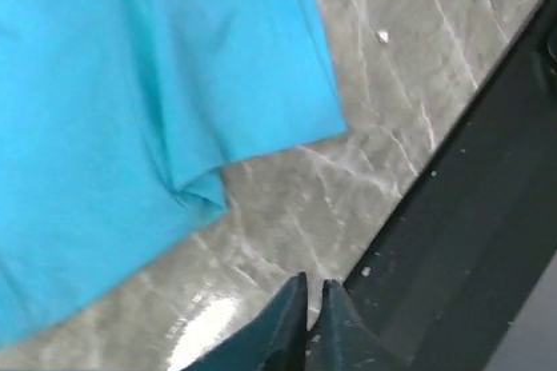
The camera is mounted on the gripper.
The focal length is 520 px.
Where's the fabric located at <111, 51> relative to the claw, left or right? left
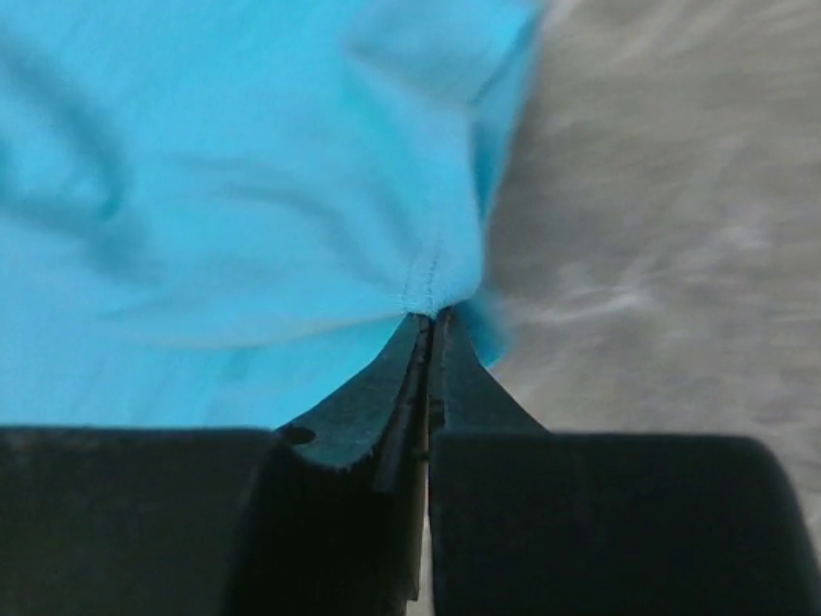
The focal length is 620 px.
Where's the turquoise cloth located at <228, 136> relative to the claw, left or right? left
